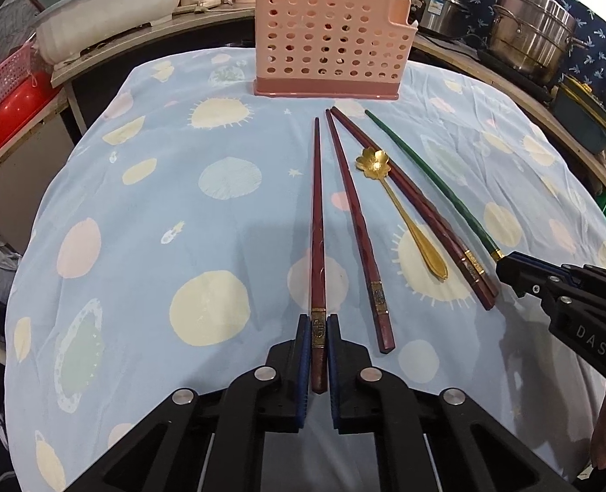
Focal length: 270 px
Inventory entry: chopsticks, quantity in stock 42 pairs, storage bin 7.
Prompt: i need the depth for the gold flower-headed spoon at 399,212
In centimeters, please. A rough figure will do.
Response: 19 centimetres.

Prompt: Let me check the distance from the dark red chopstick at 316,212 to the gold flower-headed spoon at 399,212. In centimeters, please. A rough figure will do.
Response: 6 centimetres.

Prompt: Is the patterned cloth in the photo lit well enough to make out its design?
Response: Yes, the lighting is bright enough to see the cloth's pattern clearly.

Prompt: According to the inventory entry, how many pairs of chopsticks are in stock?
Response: The entry lists 42 pairs of chopsticks in stock.

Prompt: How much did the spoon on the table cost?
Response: The photo can't show what the spoon cost, so I can't tell.

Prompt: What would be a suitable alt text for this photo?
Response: Robot grippers reach over chopsticks and a spoon laid out on a patterned cloth.

